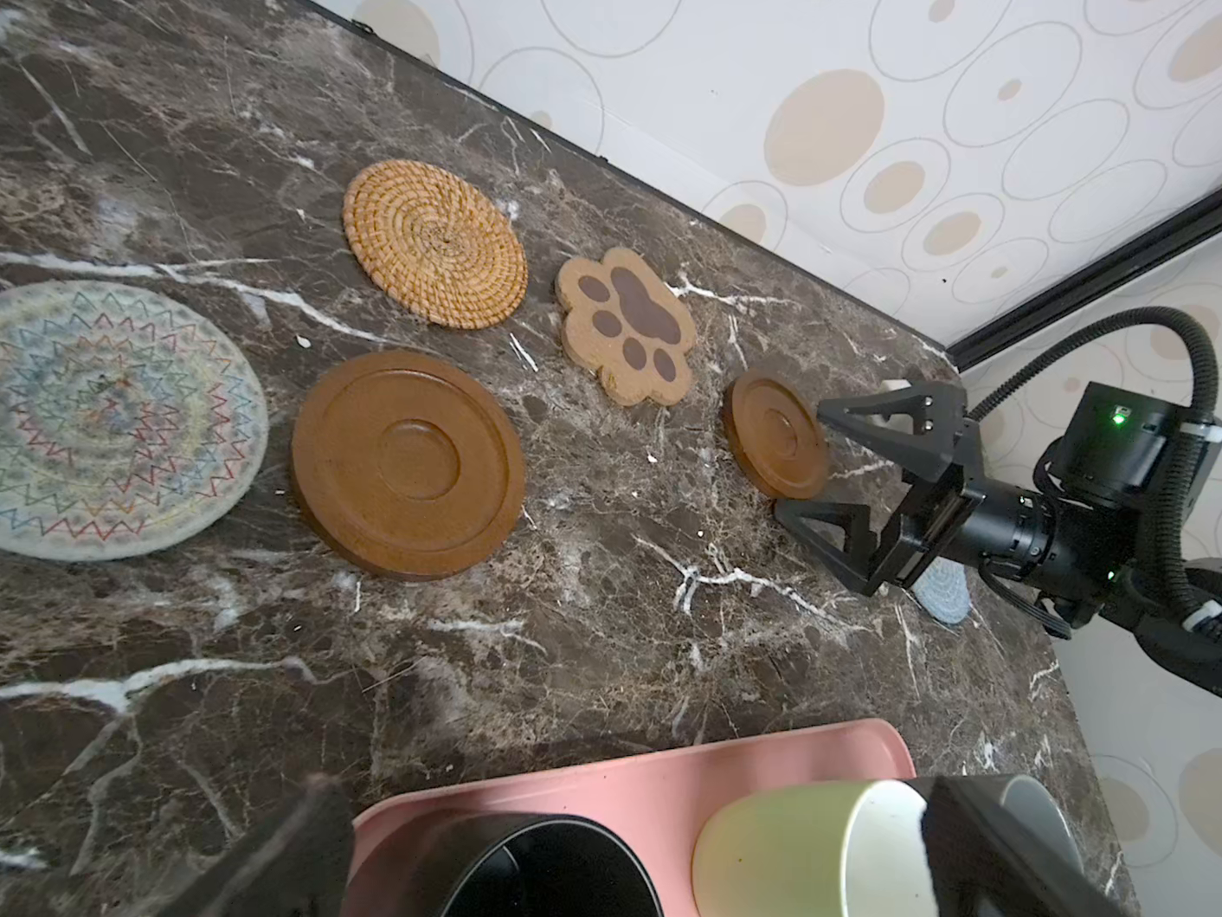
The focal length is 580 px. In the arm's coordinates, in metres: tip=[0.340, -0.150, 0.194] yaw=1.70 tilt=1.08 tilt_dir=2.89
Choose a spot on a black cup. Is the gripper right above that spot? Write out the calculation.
Black cup: pixel (534, 911)
Spot straight below the gripper: (358, 823)
Error right in the picture ≈ 0.071 m
Error up in the picture ≈ -0.029 m
Picture right, in the arm's axes = (cos(yaw), sin(yaw)) = (cos(1.70), sin(1.70)) = (-0.129, 0.992)
Picture up, in the arm's axes = (-sin(yaw), cos(yaw)) = (-0.992, -0.129)
Move = error right · picture right + error up · picture up = 0.071 · (-0.129, 0.992) + (-0.029) · (-0.992, -0.129) = (0.020, 0.074) m
Goal = tip + move = (0.340, -0.150) + (0.020, 0.074) = (0.360, -0.076) m
Distance to move = √(0.020² + 0.074²) = 0.077 m
Lined up (within 0.02 m)? 0.077 ≥ 0.02, so no
